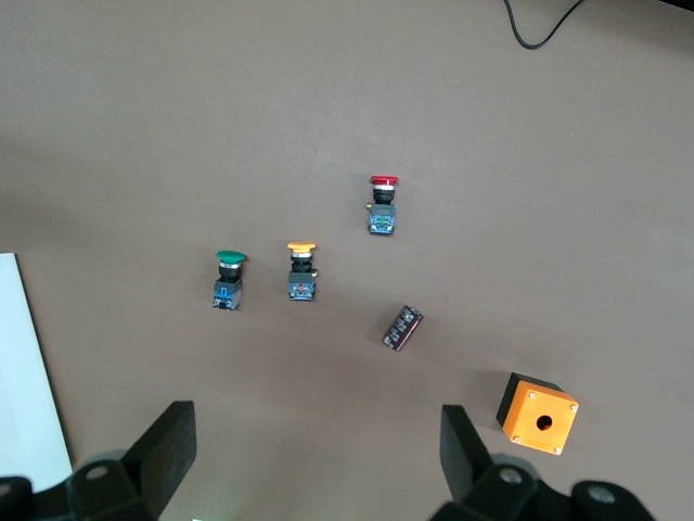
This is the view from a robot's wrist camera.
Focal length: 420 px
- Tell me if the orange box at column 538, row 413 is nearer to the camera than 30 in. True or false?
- true
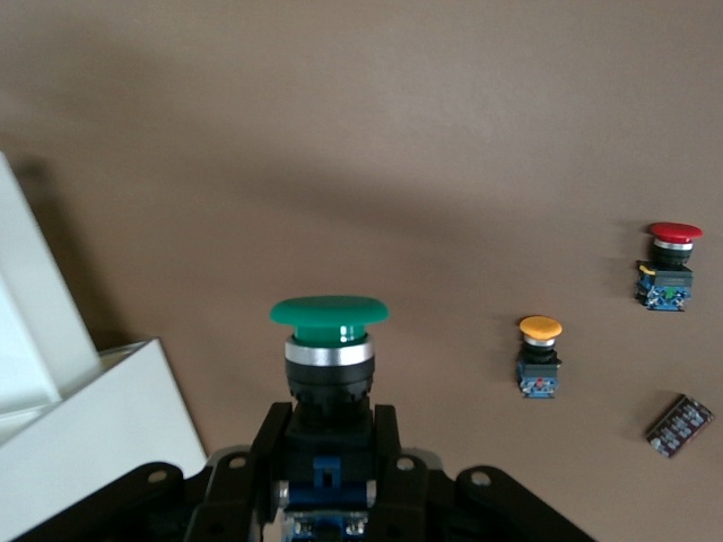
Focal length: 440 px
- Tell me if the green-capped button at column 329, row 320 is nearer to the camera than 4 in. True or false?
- false
